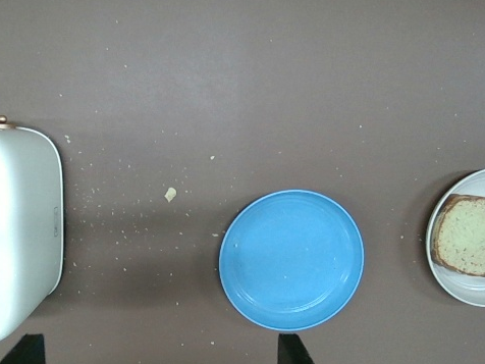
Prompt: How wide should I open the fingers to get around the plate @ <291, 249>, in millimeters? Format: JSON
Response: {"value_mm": 198}

